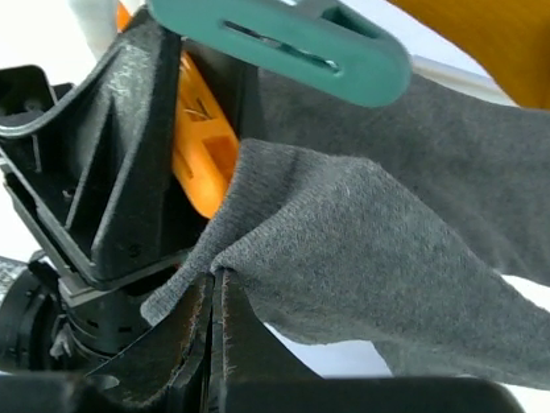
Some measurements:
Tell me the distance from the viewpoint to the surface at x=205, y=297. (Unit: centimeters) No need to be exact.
12
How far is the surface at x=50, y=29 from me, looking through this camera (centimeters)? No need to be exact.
62
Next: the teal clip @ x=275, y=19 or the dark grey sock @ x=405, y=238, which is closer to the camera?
teal clip
